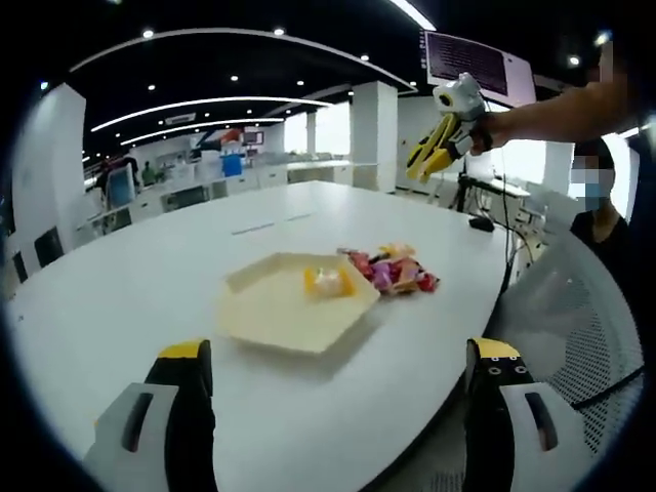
What's the distance to the spot at column 448, row 271 from the camera position? Write numbers in words.

Thirty-eight centimetres

How much distance separates the camera from the spot at column 380, row 170? Write numbers in words.

Four hundred thirty centimetres

Give me the depth of the spot at column 476, row 256. Write numbers in words.

Forty-three centimetres

Next, the distance between the spot at column 209, row 385 and the spot at column 325, row 376. Write numbers in words.

Fourteen centimetres

Is the spot at column 451, row 292 farther from the camera than the spot at column 325, row 376, or is it the other way around?

The spot at column 451, row 292

How far back from the lens is the spot at column 263, row 336? Write numbers in words.

Twenty-three centimetres

Give the 3D distance separating the spot at column 263, row 336 and the spot at column 380, row 170. Write numbers in words.

Four hundred fifty-five centimetres

Guess how far the spot at column 209, row 385 is from the lens. Write numbers in words.

Seven centimetres

